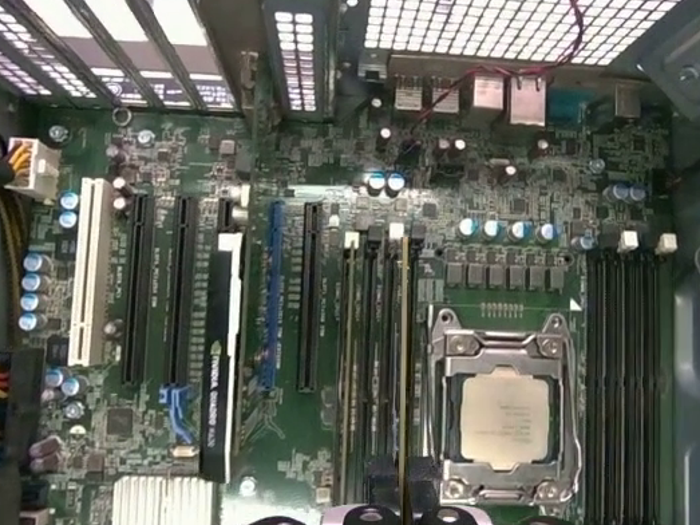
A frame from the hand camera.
(1) Which is at a greater distance from the camera, the surface at (x=257, y=40) or the surface at (x=323, y=180)? Reply in plain English.
Solution: The surface at (x=323, y=180) lies farther out.
(2) Which is at a greater distance from the camera, the surface at (x=3, y=320) or the surface at (x=249, y=176)? Reply in plain English.
Solution: The surface at (x=3, y=320) lies farther out.
(3) Which is at a greater distance from the camera, the surface at (x=138, y=70) or the surface at (x=287, y=44)? Reply in plain English.
Solution: The surface at (x=138, y=70) lies farther out.
(4) Find the depth of the green motherboard @ (x=529, y=176). Reply in plain English.
Solution: Roughly 27.0 centimetres.
